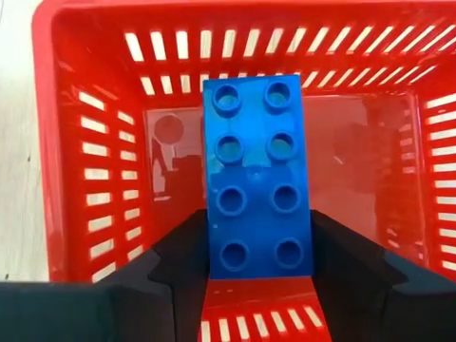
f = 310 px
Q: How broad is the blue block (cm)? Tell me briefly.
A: 3.1cm, roughly.
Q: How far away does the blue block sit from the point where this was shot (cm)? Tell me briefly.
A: Roughly 9.5cm.
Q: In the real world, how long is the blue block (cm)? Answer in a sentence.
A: It's about 6.3cm long.
